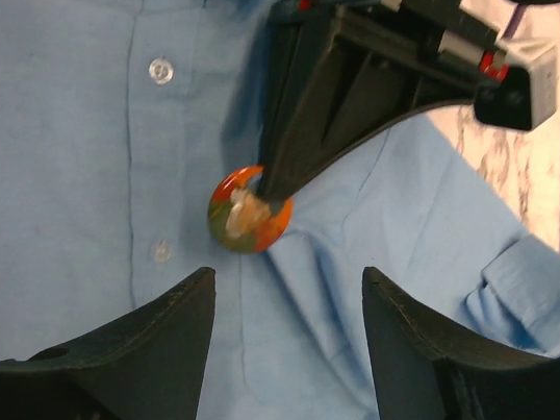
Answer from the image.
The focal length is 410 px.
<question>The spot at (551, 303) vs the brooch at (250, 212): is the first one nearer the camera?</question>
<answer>No.</answer>
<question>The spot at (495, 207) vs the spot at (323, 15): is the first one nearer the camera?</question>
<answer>No.</answer>
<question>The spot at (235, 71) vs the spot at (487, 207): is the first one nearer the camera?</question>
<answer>Yes.</answer>
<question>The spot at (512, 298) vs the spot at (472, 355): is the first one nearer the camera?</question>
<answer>No.</answer>
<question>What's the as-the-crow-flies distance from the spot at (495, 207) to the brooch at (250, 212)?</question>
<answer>Around 27.1 centimetres.</answer>
